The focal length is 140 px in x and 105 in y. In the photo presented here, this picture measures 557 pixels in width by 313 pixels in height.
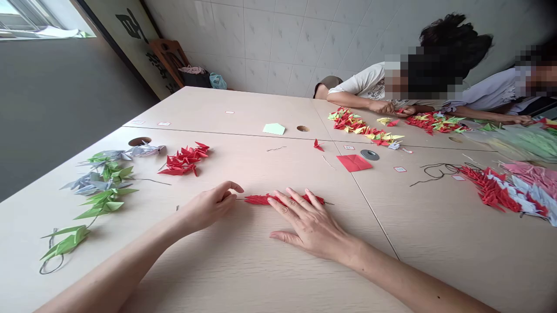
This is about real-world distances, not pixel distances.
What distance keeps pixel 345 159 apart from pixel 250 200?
1.102 feet

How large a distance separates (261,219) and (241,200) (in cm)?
6.5

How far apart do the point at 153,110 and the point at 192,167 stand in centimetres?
44.5

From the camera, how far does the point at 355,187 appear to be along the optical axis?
14.24 inches

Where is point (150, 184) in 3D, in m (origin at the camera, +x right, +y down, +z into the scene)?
(-0.285, 0.082, 0.314)

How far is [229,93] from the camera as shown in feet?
2.531

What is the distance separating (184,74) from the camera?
1.339 meters

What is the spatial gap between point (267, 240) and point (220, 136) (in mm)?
394

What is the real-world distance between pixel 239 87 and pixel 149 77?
92.4 centimetres

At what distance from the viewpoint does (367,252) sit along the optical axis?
20.0 centimetres

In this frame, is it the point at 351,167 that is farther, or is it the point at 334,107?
the point at 334,107

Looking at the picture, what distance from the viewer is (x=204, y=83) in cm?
142.2

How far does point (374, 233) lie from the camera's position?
27.6cm

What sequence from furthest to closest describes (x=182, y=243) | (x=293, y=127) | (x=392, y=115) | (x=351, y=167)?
(x=392, y=115), (x=293, y=127), (x=351, y=167), (x=182, y=243)

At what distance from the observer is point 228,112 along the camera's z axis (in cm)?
58.6

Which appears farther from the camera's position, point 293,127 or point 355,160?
point 293,127

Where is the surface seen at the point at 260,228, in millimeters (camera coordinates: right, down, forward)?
(-25, 180, 262)

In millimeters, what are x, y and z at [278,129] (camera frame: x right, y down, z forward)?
(18, -136, 515)

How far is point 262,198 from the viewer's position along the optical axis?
11.30 inches

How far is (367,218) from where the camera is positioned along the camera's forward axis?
11.68 inches

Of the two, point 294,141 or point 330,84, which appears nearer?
point 294,141

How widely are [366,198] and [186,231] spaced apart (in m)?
0.380

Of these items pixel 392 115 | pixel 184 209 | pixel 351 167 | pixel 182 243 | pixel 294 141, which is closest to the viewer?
pixel 184 209
